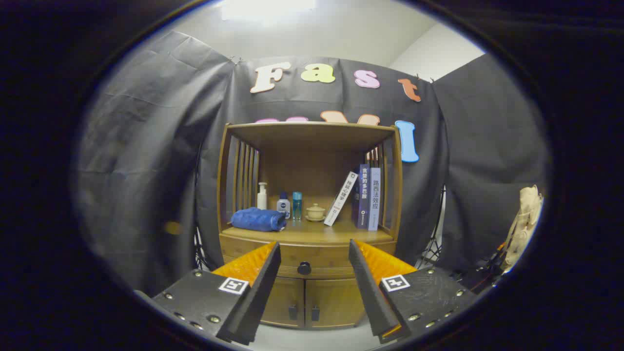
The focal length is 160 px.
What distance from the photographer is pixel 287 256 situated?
1.307 feet

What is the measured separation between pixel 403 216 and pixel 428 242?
0.452m

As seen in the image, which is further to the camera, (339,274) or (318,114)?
(318,114)

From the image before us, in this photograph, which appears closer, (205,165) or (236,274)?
(236,274)

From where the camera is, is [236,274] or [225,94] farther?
[225,94]

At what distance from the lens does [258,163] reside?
29.72 inches

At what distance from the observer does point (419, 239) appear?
91.2 cm

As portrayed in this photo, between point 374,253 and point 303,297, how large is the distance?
0.466 meters

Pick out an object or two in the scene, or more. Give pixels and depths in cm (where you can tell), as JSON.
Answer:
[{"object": "ceiling light", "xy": [267, 9]}, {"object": "drawer", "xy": [312, 266]}, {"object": "cabinet", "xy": [312, 195], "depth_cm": 77.6}]

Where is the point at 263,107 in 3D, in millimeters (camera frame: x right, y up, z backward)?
(-326, 532, -854)

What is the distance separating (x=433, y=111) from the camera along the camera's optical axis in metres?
0.907

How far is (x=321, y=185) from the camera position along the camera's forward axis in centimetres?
78.0

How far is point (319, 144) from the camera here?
661 mm

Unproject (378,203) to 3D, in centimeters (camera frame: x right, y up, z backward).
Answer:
(21.7, -8.5, -52.2)

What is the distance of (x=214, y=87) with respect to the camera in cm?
74.4

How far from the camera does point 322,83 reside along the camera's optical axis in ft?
2.880

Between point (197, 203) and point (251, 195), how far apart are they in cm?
37.9

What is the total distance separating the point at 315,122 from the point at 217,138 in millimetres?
650
